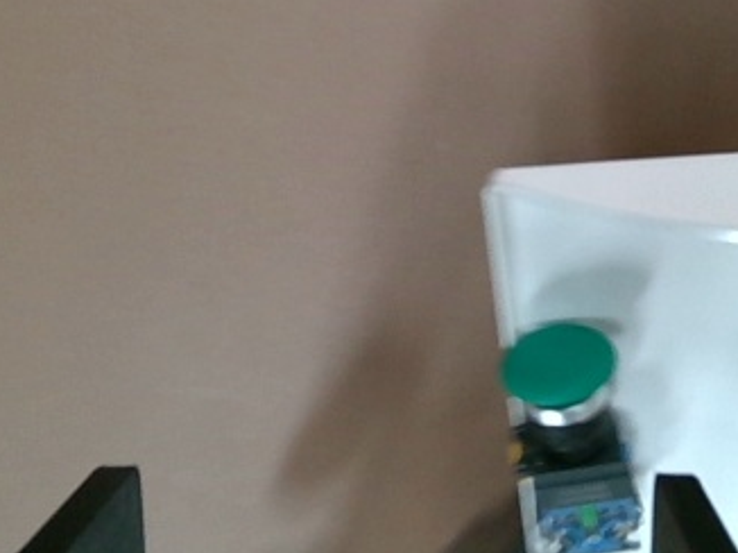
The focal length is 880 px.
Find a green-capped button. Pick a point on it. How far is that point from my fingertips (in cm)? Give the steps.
Where the fingertips would meet: at (405, 495), depth ≈ 16.4 cm
Green-capped button: at (560, 363), depth ≈ 28.8 cm
Forward = object depth - fingertip depth = 28.8 - 16.4 = 12.4 cm
Right of the fingertips ≈ 4.3 cm
Down from the fingertips ≈ 0.2 cm
Total distance = √(forward² + right² + down²) = √(12.4² + 4.3² + 0.2²) = 13.1 cm
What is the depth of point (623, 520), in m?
0.305
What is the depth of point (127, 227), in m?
0.389
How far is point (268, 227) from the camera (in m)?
0.381
